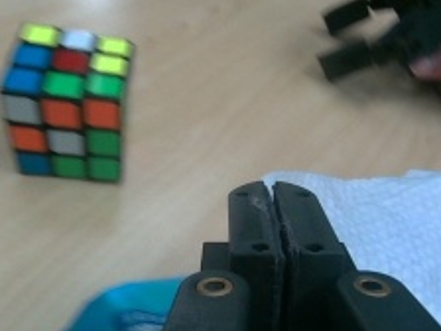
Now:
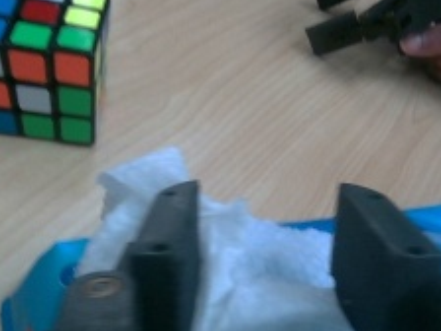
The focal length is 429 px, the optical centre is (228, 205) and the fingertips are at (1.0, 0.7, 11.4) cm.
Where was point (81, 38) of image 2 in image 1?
[109, 84]
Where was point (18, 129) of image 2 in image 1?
[50, 169]
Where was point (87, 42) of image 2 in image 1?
[114, 87]
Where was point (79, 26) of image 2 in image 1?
[106, 73]
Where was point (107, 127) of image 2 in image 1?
[132, 162]
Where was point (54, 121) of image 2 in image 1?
[84, 161]
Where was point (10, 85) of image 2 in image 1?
[44, 131]
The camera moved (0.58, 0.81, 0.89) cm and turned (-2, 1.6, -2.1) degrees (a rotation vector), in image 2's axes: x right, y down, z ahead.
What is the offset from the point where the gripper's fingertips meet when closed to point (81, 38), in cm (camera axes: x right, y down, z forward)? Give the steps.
Match in image 1: (109, 84)
Lens distortion: small
Without the rotation = (109, 84) rotated by (2, -1.6, 2.1) degrees = (100, 62)
Shift in y = 62 - 38 = 24 px
Pixels from centre = 62 - 205 = -143 px
Depth = (focal length · move down - pixels from centre · move ahead) / shift = (429 · 0.81 - (-143) · 0.89) / 24 = (347.49 - (-127.27)) / 24 = 474.76 / 24 = 19.8 cm
Right of the camera = (x - centre x) · depth / focal length = (81 - 228) · 19.8 / 429 = -6.8 cm
Down from the camera = (y - centre y) · depth / focal length = (38 - 205) · 19.8 / 429 = -7.7 cm
Offset = (right, down, depth) - fingertips = (-6.8, -7.7, 19.8) - (1.0, 0.7, 11.4) = (-7.8, -8.4, 8.4) cm
Is that point where the fingertips would close? no
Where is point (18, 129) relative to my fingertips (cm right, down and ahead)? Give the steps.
Match in image 1: (50, 169)
Lens distortion: small
Without the rotation = (50, 169) rotated by (2, -1.6, 2.1) degrees = (37, 147)
Shift in x = 37 - 18 = 19 px
Pixels from centre = 37 - 228 = -191 px
Depth = (focal length · move right - pixels from centre · move ahead) / shift = (429 · 0.58 - (-191) · 0.89) / 19 = (248.82 - (-169.99)) / 19 = 418.81 / 19 = 22.0 cm
Right of the camera = (x - centre x) · depth / focal length = (18 - 228) · 22.0 / 429 = -10.8 cm
Down from the camera = (y - centre y) · depth / focal length = (129 - 205) · 22.0 / 429 = -3.9 cm
Offset = (right, down, depth) - fingertips = (-10.8, -3.9, 22.0) - (1.0, 0.7, 11.4) = (-11.8, -4.6, 10.6) cm
Is that point where the fingertips would close? no
